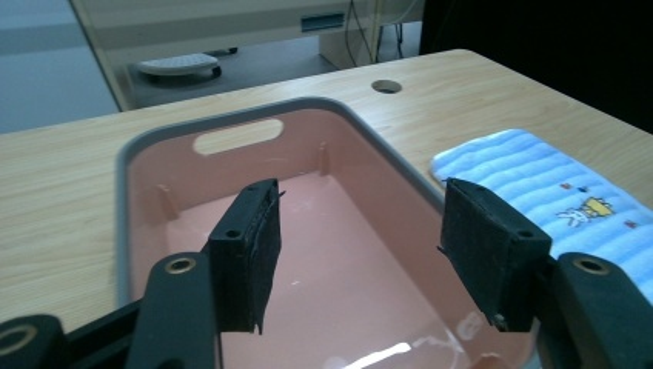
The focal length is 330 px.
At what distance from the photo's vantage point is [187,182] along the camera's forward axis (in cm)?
30.7

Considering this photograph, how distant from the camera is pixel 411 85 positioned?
540 millimetres

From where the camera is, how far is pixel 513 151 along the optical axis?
0.38 metres

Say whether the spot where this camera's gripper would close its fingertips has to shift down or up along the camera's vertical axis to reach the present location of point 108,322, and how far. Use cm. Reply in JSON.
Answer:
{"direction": "down", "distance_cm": 1.9}

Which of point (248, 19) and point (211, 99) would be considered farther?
point (248, 19)

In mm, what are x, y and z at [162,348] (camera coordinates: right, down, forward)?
(-23, 24, 48)

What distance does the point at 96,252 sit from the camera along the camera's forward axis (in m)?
0.29

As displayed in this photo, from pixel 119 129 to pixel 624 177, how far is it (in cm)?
61.2

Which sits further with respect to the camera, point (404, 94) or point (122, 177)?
point (404, 94)

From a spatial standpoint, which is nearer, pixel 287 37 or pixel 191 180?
pixel 191 180

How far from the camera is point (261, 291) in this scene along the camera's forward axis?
3.12 inches

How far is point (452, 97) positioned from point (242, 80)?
4.923ft

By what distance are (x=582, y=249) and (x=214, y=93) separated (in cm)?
170.2

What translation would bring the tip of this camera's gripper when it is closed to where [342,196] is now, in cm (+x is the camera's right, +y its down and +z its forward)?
(0.7, 0.6, 22.5)

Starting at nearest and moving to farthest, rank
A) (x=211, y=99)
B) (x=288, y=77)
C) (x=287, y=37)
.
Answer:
(x=211, y=99), (x=287, y=37), (x=288, y=77)

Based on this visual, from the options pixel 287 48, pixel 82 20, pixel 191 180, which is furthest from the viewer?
pixel 287 48

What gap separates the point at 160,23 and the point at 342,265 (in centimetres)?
129.2

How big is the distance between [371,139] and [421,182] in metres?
0.06

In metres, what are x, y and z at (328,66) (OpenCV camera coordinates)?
(0.021, -0.691, 1.964)

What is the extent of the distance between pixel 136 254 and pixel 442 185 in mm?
288

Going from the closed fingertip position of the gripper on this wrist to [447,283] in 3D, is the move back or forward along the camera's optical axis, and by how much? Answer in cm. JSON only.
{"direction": "forward", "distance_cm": 11.6}

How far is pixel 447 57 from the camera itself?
630mm

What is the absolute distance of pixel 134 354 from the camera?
4.7cm

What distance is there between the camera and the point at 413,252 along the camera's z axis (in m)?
0.26

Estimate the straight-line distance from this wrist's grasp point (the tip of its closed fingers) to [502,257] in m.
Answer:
0.05

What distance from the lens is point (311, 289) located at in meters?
0.26

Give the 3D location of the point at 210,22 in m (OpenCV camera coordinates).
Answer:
(-0.443, -0.623, 1.276)
